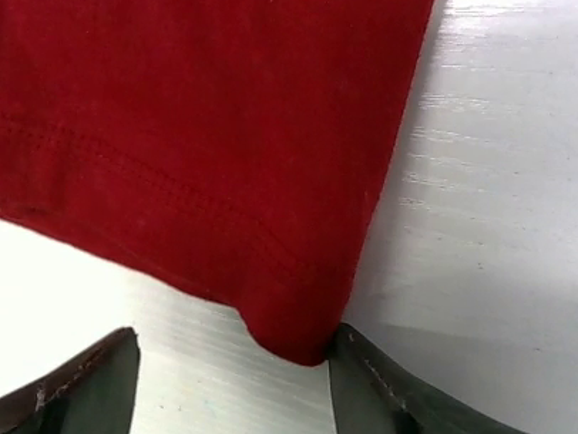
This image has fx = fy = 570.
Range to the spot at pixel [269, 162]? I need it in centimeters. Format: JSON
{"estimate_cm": 14.2}

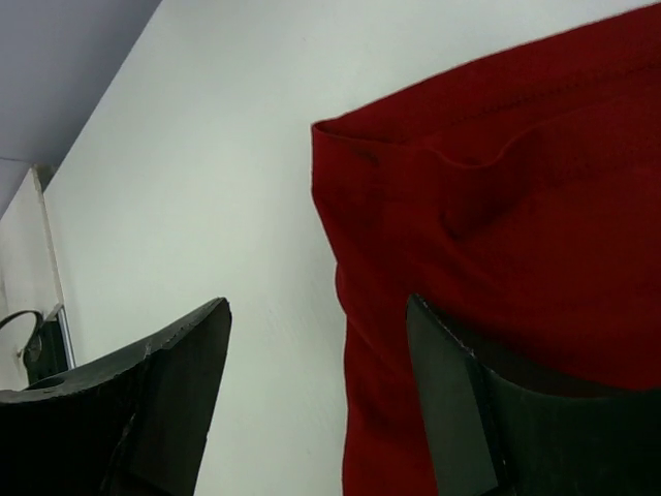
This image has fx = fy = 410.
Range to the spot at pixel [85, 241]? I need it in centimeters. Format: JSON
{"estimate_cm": 39.6}

